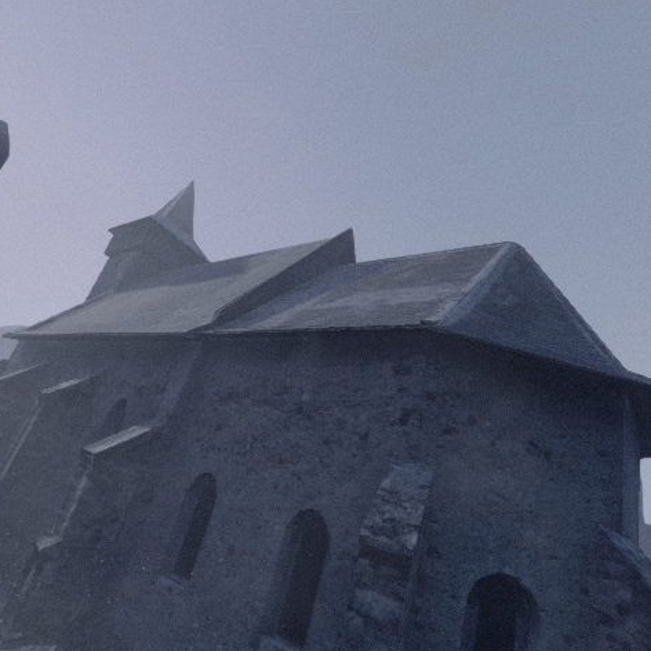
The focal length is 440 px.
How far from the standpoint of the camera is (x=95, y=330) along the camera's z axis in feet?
48.4

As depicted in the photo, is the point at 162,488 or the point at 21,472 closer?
the point at 162,488

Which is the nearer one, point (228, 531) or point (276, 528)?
point (276, 528)

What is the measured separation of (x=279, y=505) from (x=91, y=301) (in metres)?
17.8

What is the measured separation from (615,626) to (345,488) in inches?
156

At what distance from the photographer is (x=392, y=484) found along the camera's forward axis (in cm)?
639

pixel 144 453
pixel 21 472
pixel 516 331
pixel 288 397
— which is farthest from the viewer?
pixel 21 472

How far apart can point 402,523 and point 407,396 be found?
216cm

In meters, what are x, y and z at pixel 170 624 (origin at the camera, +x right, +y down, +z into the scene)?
(-2.83, 5.46, 7.93)

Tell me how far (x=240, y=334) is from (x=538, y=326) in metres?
6.15

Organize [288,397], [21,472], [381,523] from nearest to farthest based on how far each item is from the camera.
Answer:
[381,523] → [288,397] → [21,472]

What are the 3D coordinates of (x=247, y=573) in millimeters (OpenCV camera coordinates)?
(-1344, 4265, 7506)

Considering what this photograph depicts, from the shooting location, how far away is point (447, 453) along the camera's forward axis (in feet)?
22.7

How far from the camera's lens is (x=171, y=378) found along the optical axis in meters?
10.9

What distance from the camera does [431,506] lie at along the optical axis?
6.61m

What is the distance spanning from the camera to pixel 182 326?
1168 centimetres

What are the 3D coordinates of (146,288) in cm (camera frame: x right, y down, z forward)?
(-827, -164, 2020)

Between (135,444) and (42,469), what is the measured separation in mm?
4482

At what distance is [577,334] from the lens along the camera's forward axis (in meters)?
8.37

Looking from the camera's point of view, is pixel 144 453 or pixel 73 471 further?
pixel 73 471

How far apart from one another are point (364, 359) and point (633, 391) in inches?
175

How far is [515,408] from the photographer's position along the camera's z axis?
23.8 feet

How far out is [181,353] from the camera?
1121cm
